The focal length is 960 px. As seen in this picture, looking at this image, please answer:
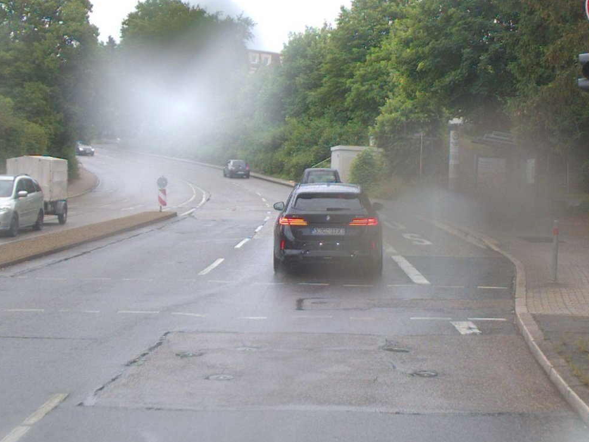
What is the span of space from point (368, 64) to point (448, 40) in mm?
35056

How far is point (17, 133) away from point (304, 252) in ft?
130

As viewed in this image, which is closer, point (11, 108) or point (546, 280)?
point (546, 280)

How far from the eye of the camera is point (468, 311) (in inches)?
481

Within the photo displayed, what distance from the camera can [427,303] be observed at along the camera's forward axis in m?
13.2

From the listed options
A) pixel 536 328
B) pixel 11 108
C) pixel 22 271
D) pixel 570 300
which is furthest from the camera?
pixel 11 108

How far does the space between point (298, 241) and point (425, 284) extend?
2139mm

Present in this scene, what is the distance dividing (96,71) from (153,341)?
5424 centimetres

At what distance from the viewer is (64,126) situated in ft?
199

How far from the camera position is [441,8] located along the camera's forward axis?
38851mm

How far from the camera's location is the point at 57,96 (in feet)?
197

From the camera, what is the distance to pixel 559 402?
7.19m

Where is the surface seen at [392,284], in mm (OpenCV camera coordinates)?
(1580, 968, 15470)

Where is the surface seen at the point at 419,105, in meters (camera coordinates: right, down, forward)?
(6.00, -5.27, 45.72)

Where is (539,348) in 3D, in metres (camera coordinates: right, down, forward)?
(2.32, 1.15, 9.08)

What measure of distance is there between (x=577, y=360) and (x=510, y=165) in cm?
3246

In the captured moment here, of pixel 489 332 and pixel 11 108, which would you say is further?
pixel 11 108

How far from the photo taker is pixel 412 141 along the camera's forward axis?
53527 mm

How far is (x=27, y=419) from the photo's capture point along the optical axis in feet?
21.7

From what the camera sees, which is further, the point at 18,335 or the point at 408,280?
the point at 408,280

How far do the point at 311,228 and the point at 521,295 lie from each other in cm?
353

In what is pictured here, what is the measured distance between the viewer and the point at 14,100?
190ft

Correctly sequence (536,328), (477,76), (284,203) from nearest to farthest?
(536,328) → (284,203) → (477,76)
